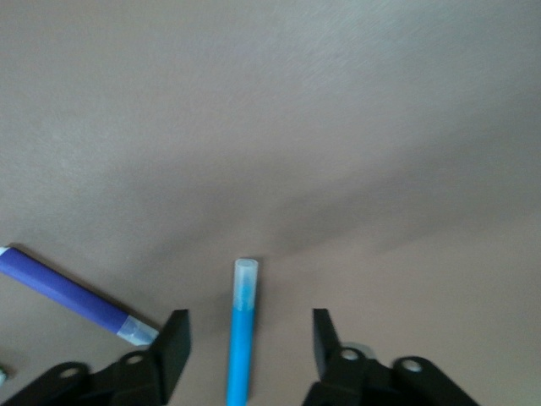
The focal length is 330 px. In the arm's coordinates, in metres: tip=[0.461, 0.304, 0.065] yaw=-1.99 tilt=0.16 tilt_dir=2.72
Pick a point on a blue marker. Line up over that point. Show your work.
Blue marker: at (18, 266)
Where the gripper would land: (255, 262)
Error right in the picture: about -0.159 m
Error up in the picture: about 0.005 m
Picture right, in the arm's axes = (cos(yaw), sin(yaw)) = (cos(-1.99), sin(-1.99)) = (-0.407, -0.913)
Picture up, in the arm's axes = (-sin(yaw), cos(yaw)) = (0.913, -0.407)
Move = error right * picture right + error up * picture up = -0.159 * (-0.407, -0.913) + 0.005 * (0.913, -0.407) = (0.069, 0.143) m
Goal = tip + move = (0.461, 0.304) + (0.069, 0.143) = (0.530, 0.447) m
Length of the move = sqrt(0.069^2 + 0.143^2) = 0.159 m
Lined up before the move (within 0.02 m)? 0.159 >= 0.02, so no
